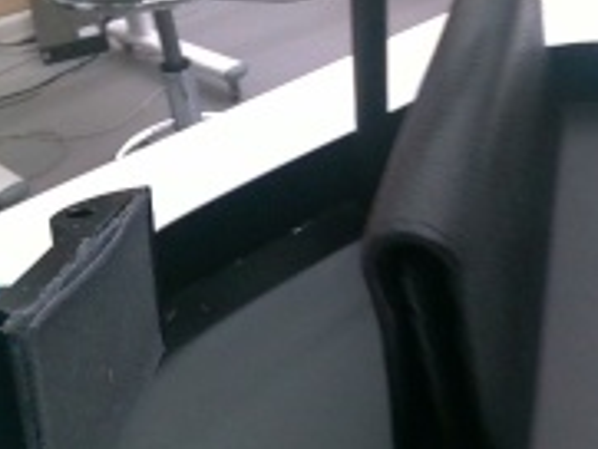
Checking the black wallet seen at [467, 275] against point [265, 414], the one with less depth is the black wallet seen at [467, 275].
